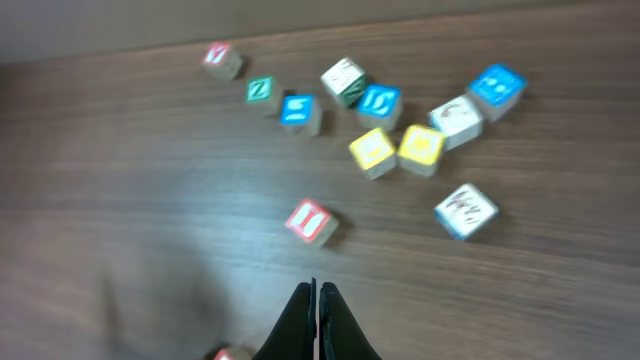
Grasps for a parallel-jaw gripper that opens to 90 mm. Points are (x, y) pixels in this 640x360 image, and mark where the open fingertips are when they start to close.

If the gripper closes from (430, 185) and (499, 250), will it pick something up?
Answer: Yes

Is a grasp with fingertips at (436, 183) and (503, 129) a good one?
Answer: No

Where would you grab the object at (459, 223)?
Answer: [[437, 237], [489, 195]]

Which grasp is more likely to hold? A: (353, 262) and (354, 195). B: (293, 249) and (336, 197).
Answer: B

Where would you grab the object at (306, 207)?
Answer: [[298, 249], [336, 201]]

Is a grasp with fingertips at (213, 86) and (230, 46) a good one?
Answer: Yes

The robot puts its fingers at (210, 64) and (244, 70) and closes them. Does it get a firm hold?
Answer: Yes

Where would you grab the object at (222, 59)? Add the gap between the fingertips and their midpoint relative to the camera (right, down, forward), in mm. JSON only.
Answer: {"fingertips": [[210, 82], [244, 50]], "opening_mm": 59, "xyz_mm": [-112, -140, 403]}

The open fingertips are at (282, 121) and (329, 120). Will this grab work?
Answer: Yes

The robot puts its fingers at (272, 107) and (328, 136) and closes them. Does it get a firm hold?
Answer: No

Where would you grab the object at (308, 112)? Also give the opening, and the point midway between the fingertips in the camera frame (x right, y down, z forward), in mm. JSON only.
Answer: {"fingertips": [[288, 155], [310, 88]], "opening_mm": 79, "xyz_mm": [-18, -61, 342]}

